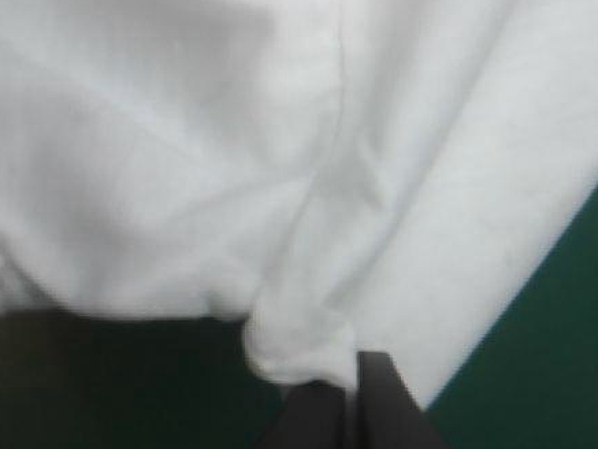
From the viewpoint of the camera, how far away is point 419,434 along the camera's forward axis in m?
0.087

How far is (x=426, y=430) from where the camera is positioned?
8.8 centimetres

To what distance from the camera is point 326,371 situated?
0.106 metres

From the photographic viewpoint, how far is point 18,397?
7.08 inches

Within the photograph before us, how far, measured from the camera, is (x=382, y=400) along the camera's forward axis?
96mm

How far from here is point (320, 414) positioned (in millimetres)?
93

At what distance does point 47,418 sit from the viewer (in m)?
0.181

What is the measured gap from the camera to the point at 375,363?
0.357 feet

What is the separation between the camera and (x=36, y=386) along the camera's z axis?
7.07 inches
